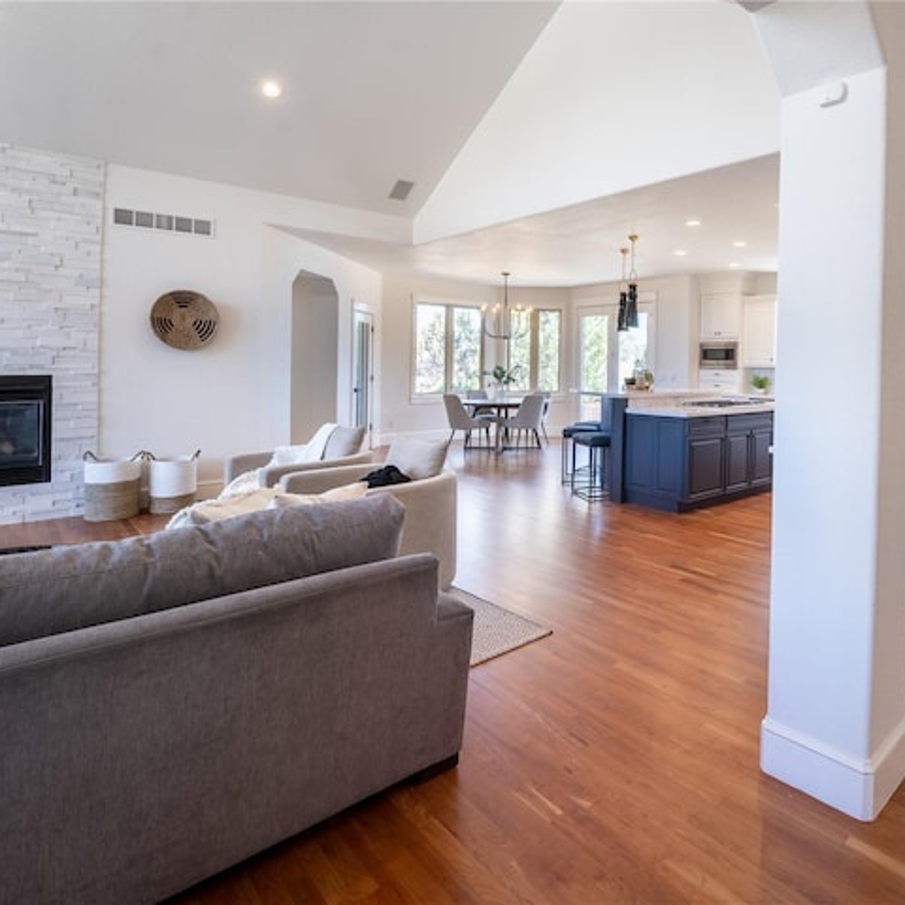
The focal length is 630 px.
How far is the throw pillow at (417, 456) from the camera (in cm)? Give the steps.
Edge pixels: (385, 458), (446, 460)
Real span ≈ 35.1 cm
Span in the image = √((446 − 385)² + (460 − 458)²) = 61 px
Depth = focal length × real span / span in the image = 630 × 35.1 / 61 = 362.5 cm
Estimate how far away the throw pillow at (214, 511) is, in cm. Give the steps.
Edge pixels: (168, 521), (275, 496)
Real span ≈ 39.3 cm
Span in the image = √((275 − 168)² + (521 − 496)²) = 110 px
Depth = focal length × real span / span in the image = 630 × 39.3 / 110 = 225.1 cm
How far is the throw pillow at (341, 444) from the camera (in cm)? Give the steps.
Edge pixels: (322, 458), (365, 427)
Real span ≈ 37.2 cm
Span in the image = √((365 − 322)² + (458 − 427)²) = 53 px
Depth = focal length × real span / span in the image = 630 × 37.2 / 53 = 442.2 cm
